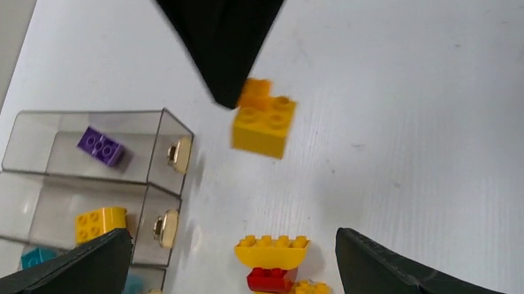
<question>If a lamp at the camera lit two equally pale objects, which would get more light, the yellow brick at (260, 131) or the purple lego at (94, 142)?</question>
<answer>the yellow brick</answer>
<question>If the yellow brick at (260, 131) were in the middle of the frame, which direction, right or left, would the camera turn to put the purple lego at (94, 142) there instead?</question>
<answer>left</answer>
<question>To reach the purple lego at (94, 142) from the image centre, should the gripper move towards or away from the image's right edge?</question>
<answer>away from</answer>
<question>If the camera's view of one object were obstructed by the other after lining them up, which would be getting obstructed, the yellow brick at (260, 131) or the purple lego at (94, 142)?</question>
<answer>the purple lego</answer>
